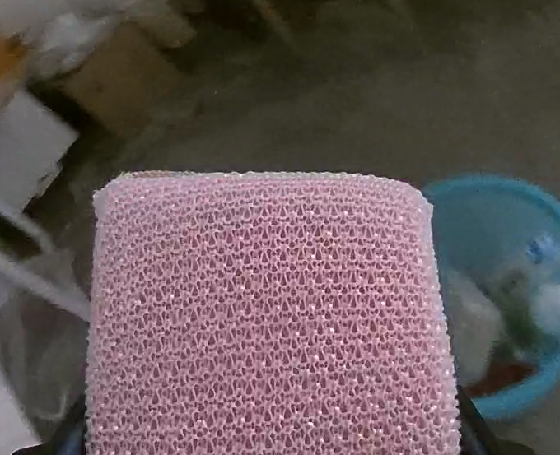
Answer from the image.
**Quick one: the spot at (185, 331) or the spot at (12, 316), which is farther out from the camera?**
spot at (12, 316)

**Quick one: the spot at (527, 48) or the spot at (503, 377), which is farther out from the camera?**
spot at (527, 48)

**Quick one: the spot at (203, 391) or the spot at (550, 219), which is farther out from the camera?**
spot at (550, 219)

**So how far is the spot at (12, 316) from the spot at (185, 331) (inches)? Just the number.**
53.8

**Does the gap between the lens and the spot at (287, 121) exceed 60 inches? Yes or no?**
No.

**Calculate the distance from the spot at (287, 121) to the spot at (503, 377). Give it in inches. Just the number.**
31.8

**If you stretched a string from the spot at (550, 219) straight to the spot at (527, 48), how long would it be (inches)? Just the number.**
22.0

